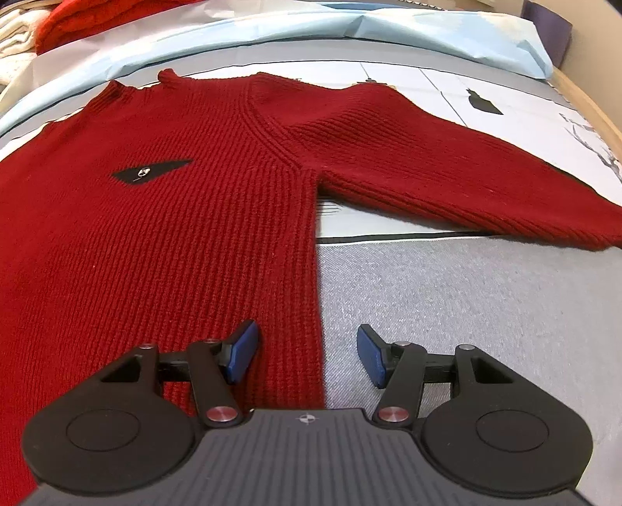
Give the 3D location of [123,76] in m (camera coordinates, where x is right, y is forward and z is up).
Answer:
(-0.340, 0.371, 0.339)

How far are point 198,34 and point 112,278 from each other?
52.3 cm

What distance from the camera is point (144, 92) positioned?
290 mm

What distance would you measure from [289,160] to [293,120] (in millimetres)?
51

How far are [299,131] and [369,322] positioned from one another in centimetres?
16.2

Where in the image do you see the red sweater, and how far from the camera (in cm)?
(163, 218), 18.3 cm

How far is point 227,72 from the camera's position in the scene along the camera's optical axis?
0.317m

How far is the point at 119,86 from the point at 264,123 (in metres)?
0.266

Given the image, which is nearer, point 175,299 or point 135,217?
point 175,299

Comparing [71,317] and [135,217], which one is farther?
[135,217]

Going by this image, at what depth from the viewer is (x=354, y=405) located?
12.8 centimetres

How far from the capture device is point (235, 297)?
160mm

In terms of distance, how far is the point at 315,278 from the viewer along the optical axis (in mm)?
164

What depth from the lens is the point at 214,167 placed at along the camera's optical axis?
0.211 metres

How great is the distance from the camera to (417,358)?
0.274 feet

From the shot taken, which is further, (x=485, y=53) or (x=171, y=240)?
(x=485, y=53)

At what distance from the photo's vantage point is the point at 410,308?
0.503 feet

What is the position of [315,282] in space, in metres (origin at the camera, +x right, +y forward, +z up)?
(0.004, 0.162, -0.012)
